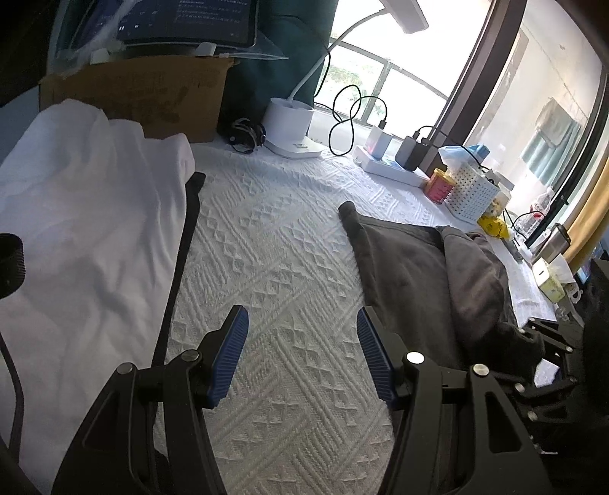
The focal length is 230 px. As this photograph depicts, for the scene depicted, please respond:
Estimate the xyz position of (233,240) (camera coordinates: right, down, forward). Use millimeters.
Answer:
(-60, -11, 201)

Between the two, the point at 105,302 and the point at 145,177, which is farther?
the point at 145,177

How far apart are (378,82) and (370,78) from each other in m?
0.080

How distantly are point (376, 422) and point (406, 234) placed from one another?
0.232 m

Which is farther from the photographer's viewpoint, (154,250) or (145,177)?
(145,177)

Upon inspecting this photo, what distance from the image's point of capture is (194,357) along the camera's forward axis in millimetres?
72

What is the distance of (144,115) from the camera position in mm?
204

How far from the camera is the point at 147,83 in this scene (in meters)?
0.173

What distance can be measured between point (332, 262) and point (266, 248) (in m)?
0.064

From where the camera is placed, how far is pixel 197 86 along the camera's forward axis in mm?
217

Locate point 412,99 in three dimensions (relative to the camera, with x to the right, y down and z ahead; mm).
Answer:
(974, -1349, 1582)

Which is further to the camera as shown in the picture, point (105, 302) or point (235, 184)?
point (235, 184)

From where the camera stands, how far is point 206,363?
7.2 centimetres

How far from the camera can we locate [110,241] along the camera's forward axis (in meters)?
0.126

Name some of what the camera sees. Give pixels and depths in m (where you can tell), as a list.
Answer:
- cardboard box [144, 99]: 0.188 m
- white garment [83, 229]
- white basket [472, 194]: 0.389 m
- power strip [388, 168]: 0.416 m
- red can [440, 187]: 0.422 m
- white textured cover [274, 267]: 0.196 m

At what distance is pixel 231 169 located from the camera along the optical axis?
26.7cm

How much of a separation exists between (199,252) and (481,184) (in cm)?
51.4

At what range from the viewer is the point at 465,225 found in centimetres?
42.7
